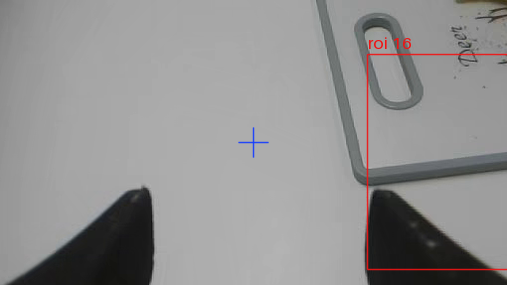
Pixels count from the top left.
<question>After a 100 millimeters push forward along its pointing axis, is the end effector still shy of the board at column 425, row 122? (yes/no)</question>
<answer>Yes</answer>
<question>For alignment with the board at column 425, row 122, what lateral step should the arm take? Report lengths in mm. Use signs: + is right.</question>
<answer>133</answer>
